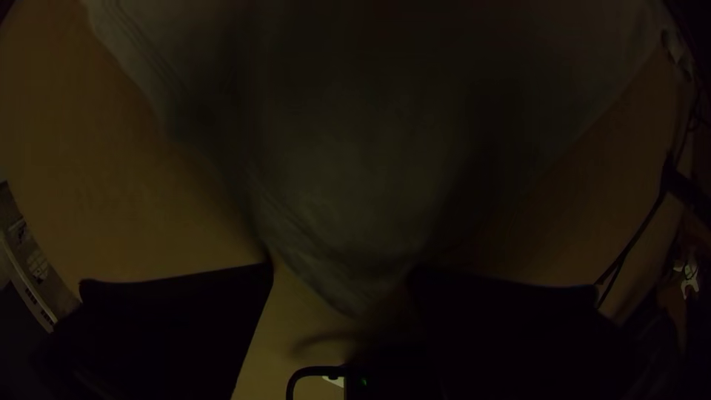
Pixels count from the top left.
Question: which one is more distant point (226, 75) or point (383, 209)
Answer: Point (383, 209)

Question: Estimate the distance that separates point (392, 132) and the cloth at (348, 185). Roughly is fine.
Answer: ~25 mm

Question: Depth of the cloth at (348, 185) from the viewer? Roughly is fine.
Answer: ~96 mm

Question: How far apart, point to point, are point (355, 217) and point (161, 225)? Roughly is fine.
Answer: ~95 mm

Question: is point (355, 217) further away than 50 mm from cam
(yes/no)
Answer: Yes

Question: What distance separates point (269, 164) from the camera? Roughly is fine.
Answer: ~92 mm

